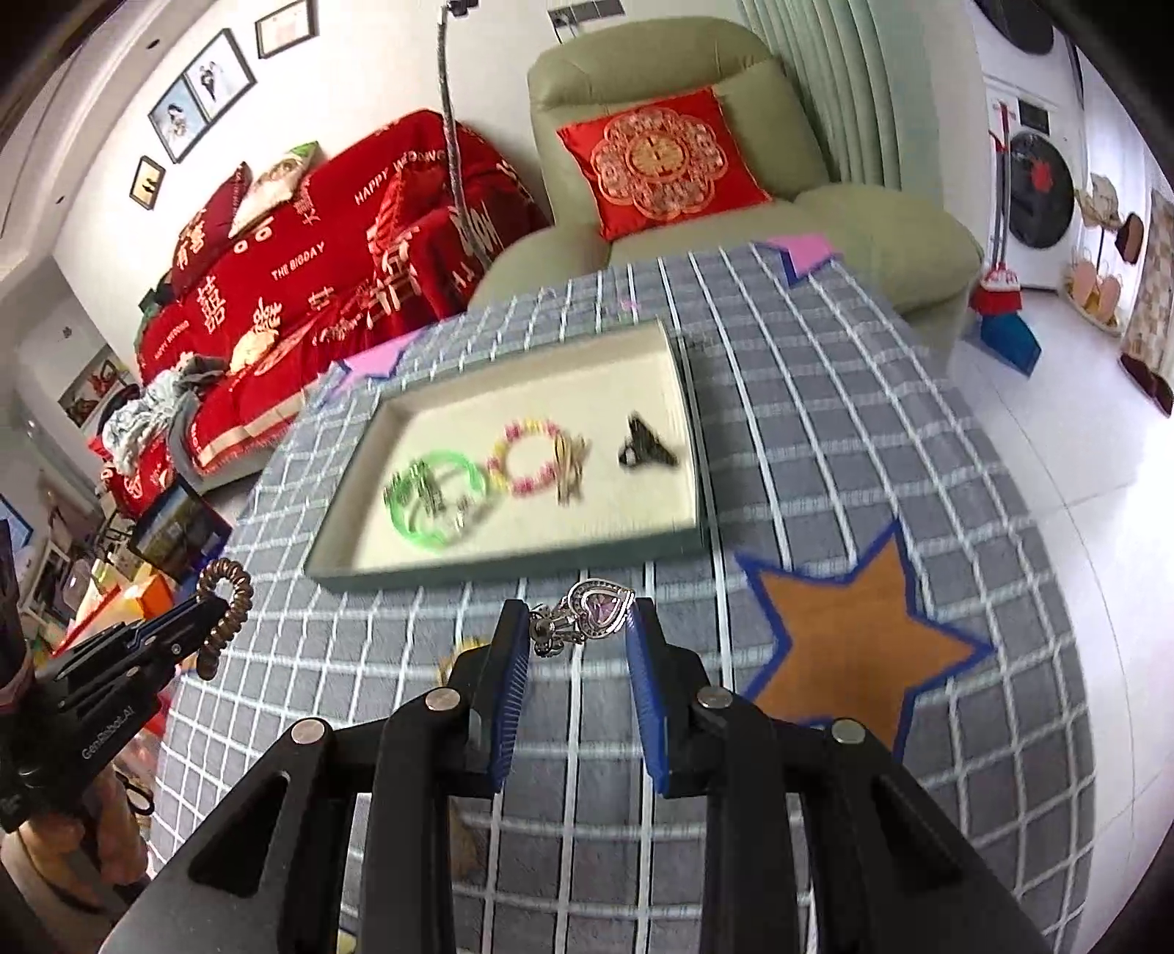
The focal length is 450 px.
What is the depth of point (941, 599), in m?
0.18
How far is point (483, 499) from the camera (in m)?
0.33
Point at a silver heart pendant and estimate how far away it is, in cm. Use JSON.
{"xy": [588, 617], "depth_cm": 13.0}
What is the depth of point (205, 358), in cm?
145.1
